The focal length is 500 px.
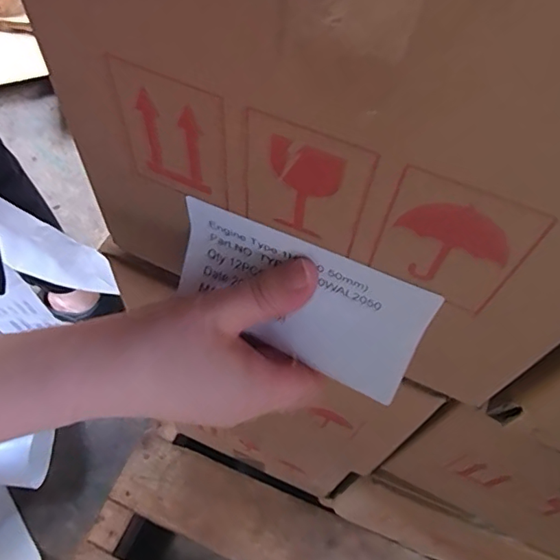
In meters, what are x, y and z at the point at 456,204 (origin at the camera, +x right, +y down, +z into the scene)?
(0.057, -0.025, 0.163)

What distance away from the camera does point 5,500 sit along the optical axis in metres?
0.724

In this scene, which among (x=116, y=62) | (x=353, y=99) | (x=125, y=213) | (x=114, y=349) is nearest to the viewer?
(x=353, y=99)

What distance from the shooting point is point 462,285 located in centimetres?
19.2

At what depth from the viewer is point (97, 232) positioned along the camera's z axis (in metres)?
1.010

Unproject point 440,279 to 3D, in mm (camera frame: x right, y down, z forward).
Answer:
(62, 0, 195)

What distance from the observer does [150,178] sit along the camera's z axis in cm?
22.7

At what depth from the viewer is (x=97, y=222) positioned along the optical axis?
1011mm

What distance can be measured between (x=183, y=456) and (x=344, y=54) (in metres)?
0.657

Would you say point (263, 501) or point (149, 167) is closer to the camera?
point (149, 167)

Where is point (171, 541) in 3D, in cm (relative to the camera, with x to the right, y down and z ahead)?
(-15.9, 38.2, 73.6)

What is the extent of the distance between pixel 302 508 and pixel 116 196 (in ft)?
1.812

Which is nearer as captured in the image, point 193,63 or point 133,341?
point 193,63

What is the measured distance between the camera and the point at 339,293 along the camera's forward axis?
234 millimetres

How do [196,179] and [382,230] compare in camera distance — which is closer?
[382,230]

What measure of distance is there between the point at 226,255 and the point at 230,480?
0.524 m

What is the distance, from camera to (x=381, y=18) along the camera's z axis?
0.414ft

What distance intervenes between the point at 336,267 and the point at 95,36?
0.127 metres

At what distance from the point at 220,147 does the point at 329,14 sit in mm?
71

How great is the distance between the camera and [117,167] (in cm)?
23.4

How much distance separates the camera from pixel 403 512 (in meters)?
0.512

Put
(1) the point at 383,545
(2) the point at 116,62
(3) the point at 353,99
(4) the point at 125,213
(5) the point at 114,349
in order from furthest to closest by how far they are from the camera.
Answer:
(1) the point at 383,545 > (4) the point at 125,213 > (5) the point at 114,349 > (2) the point at 116,62 > (3) the point at 353,99

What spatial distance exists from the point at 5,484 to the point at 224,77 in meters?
0.750
